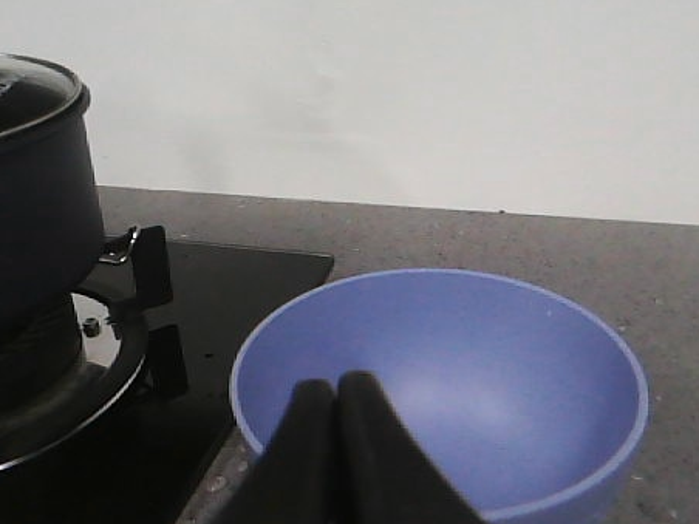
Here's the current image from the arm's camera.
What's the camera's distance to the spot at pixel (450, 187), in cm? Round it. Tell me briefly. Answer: The camera sees the spot at pixel (450, 187) at a depth of 60 centimetres.
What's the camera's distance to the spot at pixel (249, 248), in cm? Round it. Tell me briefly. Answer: The camera sees the spot at pixel (249, 248) at a depth of 53 centimetres.
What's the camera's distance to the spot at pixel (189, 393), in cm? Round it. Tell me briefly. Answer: The camera sees the spot at pixel (189, 393) at a depth of 38 centimetres.
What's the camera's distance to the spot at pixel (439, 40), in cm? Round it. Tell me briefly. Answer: The camera sees the spot at pixel (439, 40) at a depth of 55 centimetres.
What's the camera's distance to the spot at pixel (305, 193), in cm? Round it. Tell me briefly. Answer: The camera sees the spot at pixel (305, 193) at a depth of 63 centimetres.
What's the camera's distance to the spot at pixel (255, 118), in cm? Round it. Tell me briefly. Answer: The camera sees the spot at pixel (255, 118) at a depth of 61 centimetres.
